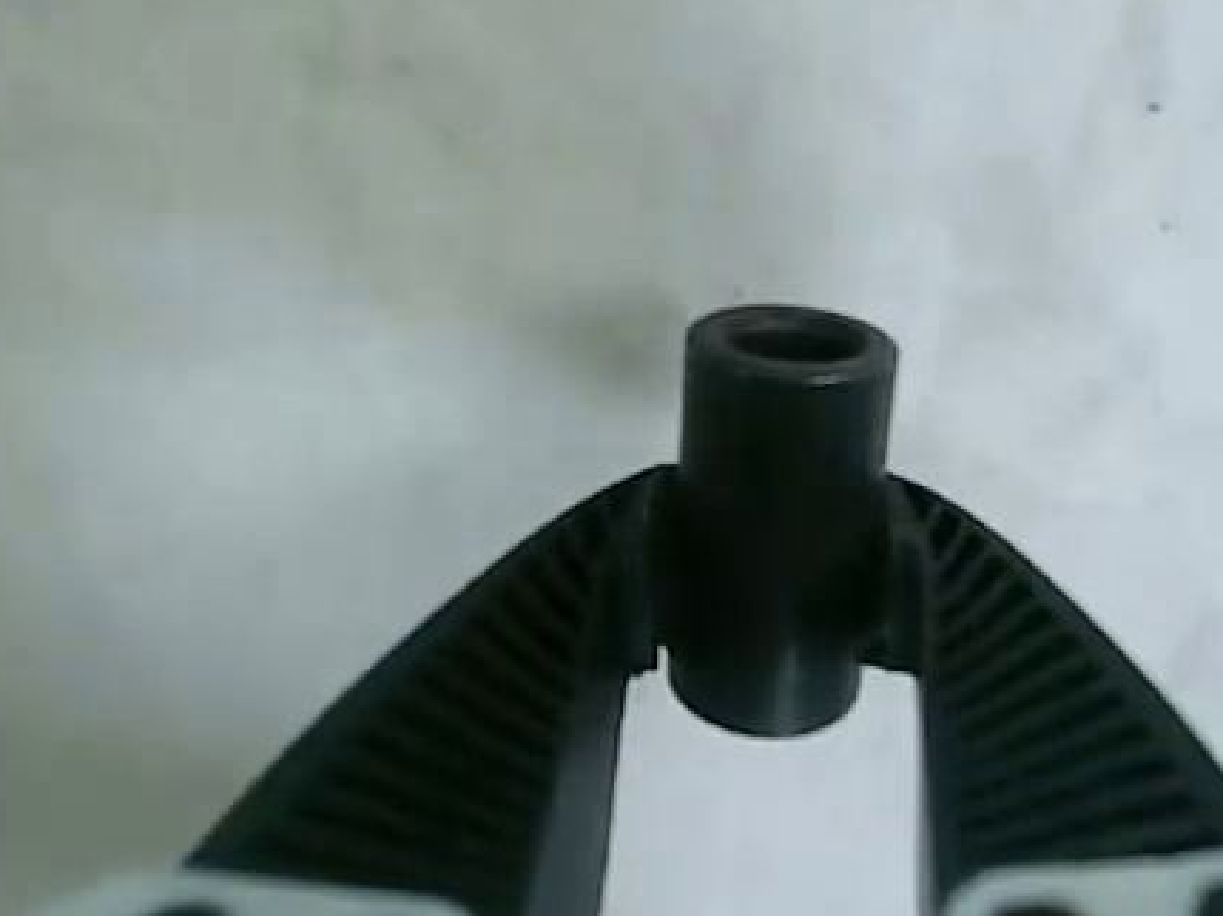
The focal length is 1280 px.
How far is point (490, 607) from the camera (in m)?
0.109
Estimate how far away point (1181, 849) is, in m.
0.083
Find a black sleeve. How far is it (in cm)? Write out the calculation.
Pixel: (786, 493)
Edges: (777, 305), (777, 735)
Size in the image = 735 - 305 = 430 px
Actual size ≈ 4.1 cm
Depth = focal length × actual size / size in the image = 1280 × 4.1 / 430 = 12.2 cm
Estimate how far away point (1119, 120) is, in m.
0.135
